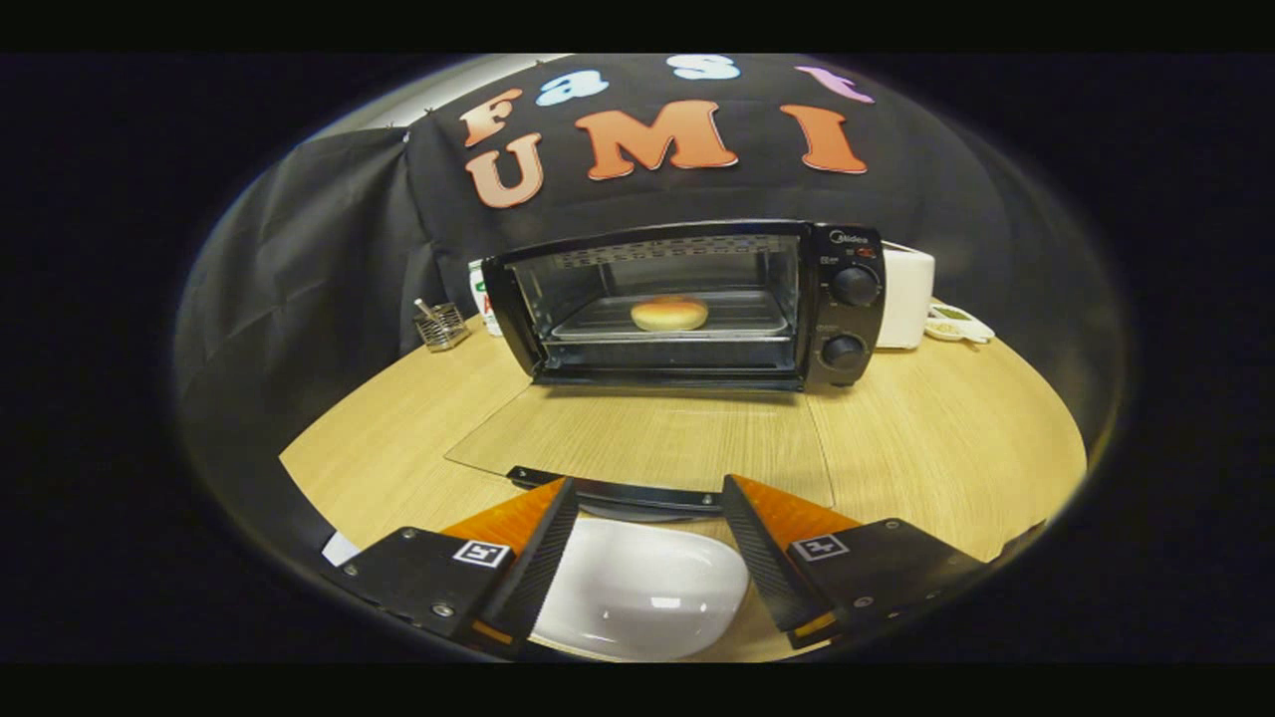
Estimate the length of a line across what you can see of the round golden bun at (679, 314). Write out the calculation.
Real span ≈ 7.6 cm
Opposite edges: (631, 314), (707, 314)
Apparent span = 707 − 631 = 76 px
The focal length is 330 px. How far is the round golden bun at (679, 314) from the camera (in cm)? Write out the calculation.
Depth = focal length × real span ÷ apparent span = 330 × 7.6 ÷ 76 = 33.0 cm
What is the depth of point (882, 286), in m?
0.197
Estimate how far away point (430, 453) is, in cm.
30.4
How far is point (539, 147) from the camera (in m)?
0.662
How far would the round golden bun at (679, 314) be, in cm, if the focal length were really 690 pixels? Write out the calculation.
Depth = focal length × real span ÷ apparent span = 690 × 7.6 ÷ 76 = 69.0 cm
